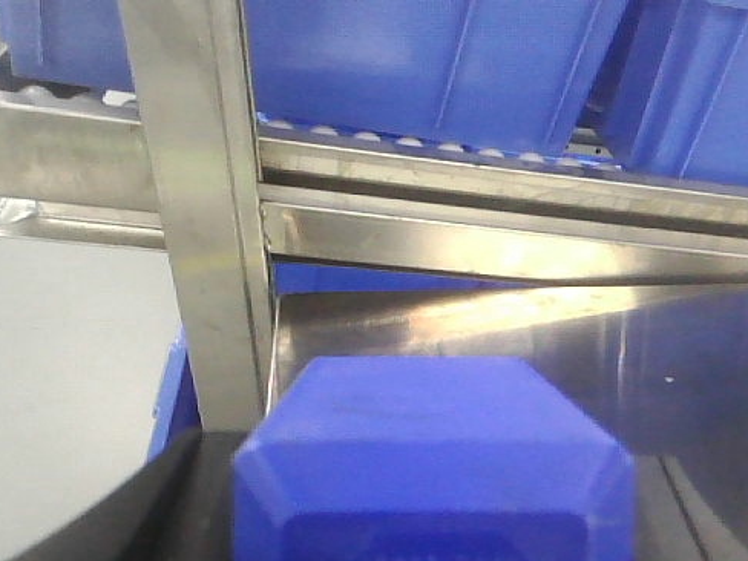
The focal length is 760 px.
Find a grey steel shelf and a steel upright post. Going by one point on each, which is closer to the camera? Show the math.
Grey steel shelf: at (554, 230), depth ≈ 56.7 cm
Steel upright post: at (209, 230), depth ≈ 49.6 cm
Compare the depths: 49.6 < 56.7
Closer to the camera: steel upright post
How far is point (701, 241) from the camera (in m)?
0.598
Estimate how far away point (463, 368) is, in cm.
11.0
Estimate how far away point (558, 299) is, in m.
0.574
